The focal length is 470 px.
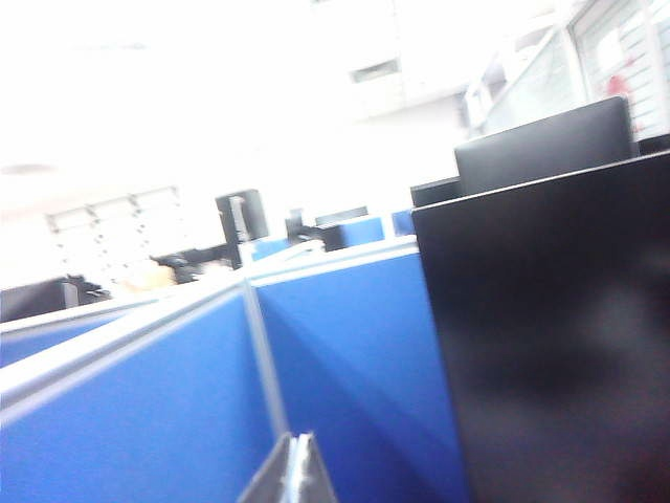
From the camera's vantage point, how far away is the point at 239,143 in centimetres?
471.7

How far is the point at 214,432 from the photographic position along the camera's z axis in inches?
19.64

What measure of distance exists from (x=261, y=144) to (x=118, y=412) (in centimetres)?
459.4

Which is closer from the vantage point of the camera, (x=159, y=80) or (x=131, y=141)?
(x=159, y=80)

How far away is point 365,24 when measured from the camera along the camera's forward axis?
4.12 metres

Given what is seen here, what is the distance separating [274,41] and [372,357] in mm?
3900

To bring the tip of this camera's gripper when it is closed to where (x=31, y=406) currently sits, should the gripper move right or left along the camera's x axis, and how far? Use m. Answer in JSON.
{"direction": "left", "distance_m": 0.180}

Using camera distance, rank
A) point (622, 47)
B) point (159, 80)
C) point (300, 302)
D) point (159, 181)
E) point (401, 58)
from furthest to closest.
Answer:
point (159, 181) > point (401, 58) > point (159, 80) > point (622, 47) > point (300, 302)

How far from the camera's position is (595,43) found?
8.053 ft

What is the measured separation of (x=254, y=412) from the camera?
60.7 centimetres

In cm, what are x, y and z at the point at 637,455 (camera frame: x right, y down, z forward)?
(27.7, 19.2, 45.1)

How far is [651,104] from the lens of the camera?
2.07 m

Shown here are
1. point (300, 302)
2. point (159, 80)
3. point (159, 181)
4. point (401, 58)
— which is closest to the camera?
point (300, 302)

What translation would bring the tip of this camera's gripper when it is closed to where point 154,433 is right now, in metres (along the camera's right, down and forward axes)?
(-0.149, 0.113, 0.304)

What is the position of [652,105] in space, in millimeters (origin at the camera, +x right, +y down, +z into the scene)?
(1336, -637, 2062)

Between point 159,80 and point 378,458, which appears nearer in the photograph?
point 378,458

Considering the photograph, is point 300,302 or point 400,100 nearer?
point 300,302

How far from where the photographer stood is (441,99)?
4.63 m

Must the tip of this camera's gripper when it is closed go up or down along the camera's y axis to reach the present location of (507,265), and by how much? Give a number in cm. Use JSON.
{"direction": "up", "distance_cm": 2.6}

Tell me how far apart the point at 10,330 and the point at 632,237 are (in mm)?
753

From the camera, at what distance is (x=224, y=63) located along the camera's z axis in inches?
158.49

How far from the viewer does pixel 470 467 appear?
47.7cm

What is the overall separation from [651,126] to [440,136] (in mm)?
2665

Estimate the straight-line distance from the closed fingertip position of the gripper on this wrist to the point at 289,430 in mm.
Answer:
606

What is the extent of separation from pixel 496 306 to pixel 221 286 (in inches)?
12.98

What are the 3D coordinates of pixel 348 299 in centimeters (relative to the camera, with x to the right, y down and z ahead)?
(0.6, 6.2, 63.1)

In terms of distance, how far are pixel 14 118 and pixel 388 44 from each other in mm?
3146
